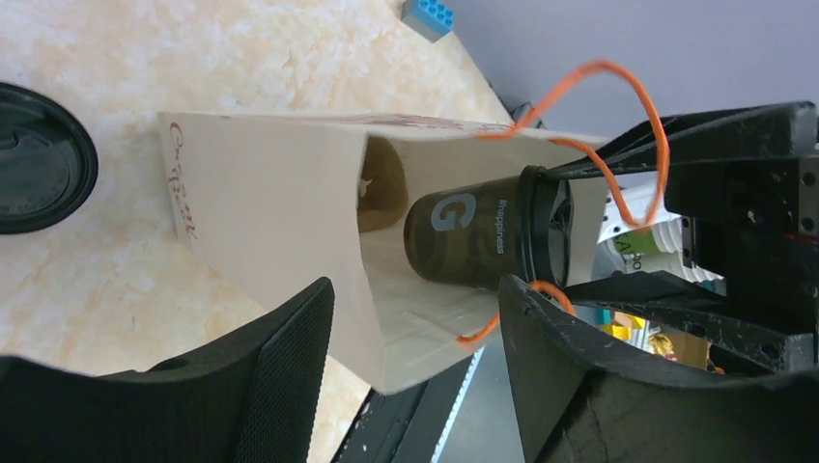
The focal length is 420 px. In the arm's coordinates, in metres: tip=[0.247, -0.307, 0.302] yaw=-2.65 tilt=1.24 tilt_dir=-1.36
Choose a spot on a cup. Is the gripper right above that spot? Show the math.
Cup: pixel (487, 231)
Going straight down, the gripper lands at: (369, 293)
Error right in the picture ≈ 0.095 m
Error up in the picture ≈ 0.048 m
Picture right, in the arm's axes = (cos(yaw), sin(yaw)) = (cos(-2.65), sin(-2.65)) = (-0.882, -0.472)
Picture up, in the arm's axes = (-sin(yaw), cos(yaw)) = (0.472, -0.882)
Move = error right * picture right + error up * picture up = 0.095 * (-0.882, -0.472) + 0.048 * (0.472, -0.882) = (-0.061, -0.087) m
Target = tip + move = (0.247, -0.307) + (-0.061, -0.087) = (0.186, -0.394) m
Length of the move = sqrt((-0.061)^2 + (-0.087)^2) = 0.106 m
Lined up (within 0.02 m)? 0.106 >= 0.02, so no
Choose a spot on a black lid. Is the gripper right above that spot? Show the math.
Black lid: pixel (46, 147)
Going straight down, the gripper lands at: (369, 293)
Error right in the picture ≈ -0.127 m
Error up in the picture ≈ 0.106 m
Picture right, in the arm's axes = (cos(yaw), sin(yaw)) = (cos(-2.65), sin(-2.65)) = (-0.882, -0.472)
Picture up, in the arm's axes = (-sin(yaw), cos(yaw)) = (0.472, -0.882)
Move = error right * picture right + error up * picture up = -0.127 * (-0.882, -0.472) + 0.106 * (0.472, -0.882) = (0.162, -0.034) m
Target = tip + move = (0.247, -0.307) + (0.162, -0.034) = (0.409, -0.341) m
Length of the move = sqrt(0.162^2 + (-0.034)^2) = 0.166 m
Lined up (within 0.02 m)? 0.166 >= 0.02, so no
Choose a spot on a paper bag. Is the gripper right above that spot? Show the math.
Paper bag: pixel (263, 169)
Going straight down, the gripper lands at: (369, 293)
Error right in the picture ≈ -0.033 m
Error up in the picture ≈ 0.064 m
Picture right, in the arm's axes = (cos(yaw), sin(yaw)) = (cos(-2.65), sin(-2.65)) = (-0.882, -0.472)
Picture up, in the arm's axes = (-sin(yaw), cos(yaw)) = (0.472, -0.882)
Move = error right * picture right + error up * picture up = -0.033 * (-0.882, -0.472) + 0.064 * (0.472, -0.882) = (0.059, -0.041) m
Target = tip + move = (0.247, -0.307) + (0.059, -0.041) = (0.306, -0.348) m
Length of the move = sqrt(0.059^2 + (-0.041)^2) = 0.072 m
Lined up (within 0.02 m)? 0.072 >= 0.02, so no
